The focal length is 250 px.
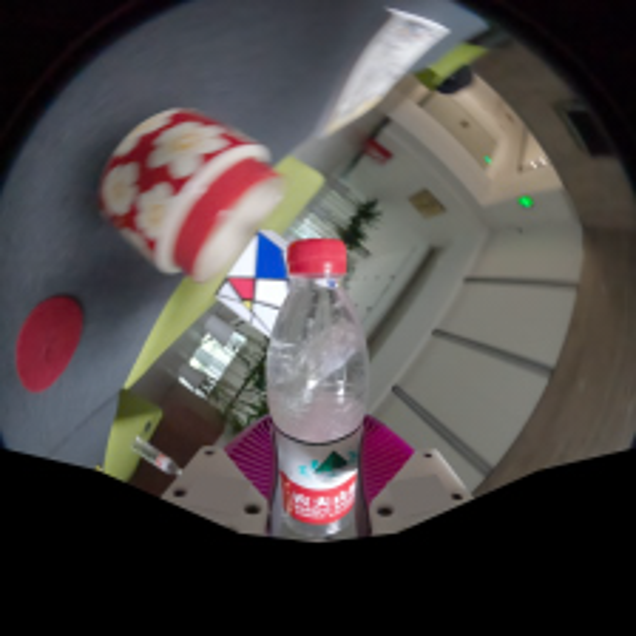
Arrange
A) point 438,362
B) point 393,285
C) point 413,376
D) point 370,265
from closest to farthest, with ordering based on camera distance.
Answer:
point 438,362, point 413,376, point 393,285, point 370,265

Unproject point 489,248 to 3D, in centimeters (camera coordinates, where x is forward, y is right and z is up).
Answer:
(379.8, 329.7, 132.4)

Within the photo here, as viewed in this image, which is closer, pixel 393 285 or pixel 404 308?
pixel 404 308

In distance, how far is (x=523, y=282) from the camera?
105.22 inches

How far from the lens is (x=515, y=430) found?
5.634 ft

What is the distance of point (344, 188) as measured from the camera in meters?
5.687

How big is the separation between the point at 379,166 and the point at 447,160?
5.650 ft

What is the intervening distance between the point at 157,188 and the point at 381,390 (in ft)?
14.837

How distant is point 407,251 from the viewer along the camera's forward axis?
282.18 inches

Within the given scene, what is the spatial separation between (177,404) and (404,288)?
18.693ft

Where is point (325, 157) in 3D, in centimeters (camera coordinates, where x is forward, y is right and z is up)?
(250.8, 7.9, 189.3)

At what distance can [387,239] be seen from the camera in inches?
301.99

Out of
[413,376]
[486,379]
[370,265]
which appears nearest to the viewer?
[486,379]

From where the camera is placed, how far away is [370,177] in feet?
17.499

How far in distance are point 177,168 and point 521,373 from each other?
10.506ft

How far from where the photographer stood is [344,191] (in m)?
5.724

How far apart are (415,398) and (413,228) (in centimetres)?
458.9

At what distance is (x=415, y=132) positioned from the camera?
3.261 metres

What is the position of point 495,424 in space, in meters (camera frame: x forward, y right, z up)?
(2.011, 1.959, -1.187)

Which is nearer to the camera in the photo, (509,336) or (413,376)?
(509,336)

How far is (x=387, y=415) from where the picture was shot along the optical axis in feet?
12.191

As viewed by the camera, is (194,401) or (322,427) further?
(194,401)

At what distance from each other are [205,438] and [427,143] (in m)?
6.702
